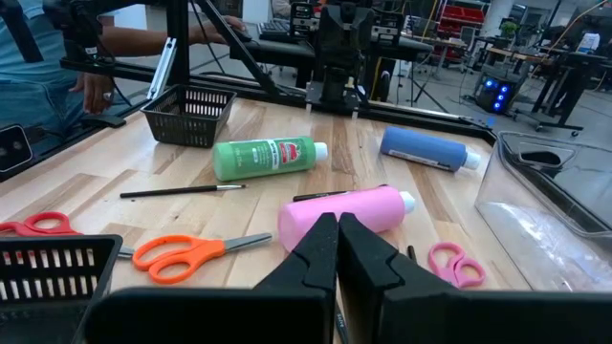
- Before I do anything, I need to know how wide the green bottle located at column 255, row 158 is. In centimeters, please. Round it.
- Somewhere near 5 cm.
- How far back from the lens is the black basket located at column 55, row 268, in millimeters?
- Looks like 220 mm.
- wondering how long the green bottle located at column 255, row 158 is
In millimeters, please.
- Probably 165 mm.
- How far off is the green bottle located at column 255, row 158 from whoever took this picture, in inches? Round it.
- Its depth is about 16 in.
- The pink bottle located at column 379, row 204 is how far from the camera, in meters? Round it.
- Approximately 0.33 m.
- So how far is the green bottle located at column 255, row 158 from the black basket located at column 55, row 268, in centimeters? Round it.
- My estimate is 23 cm.
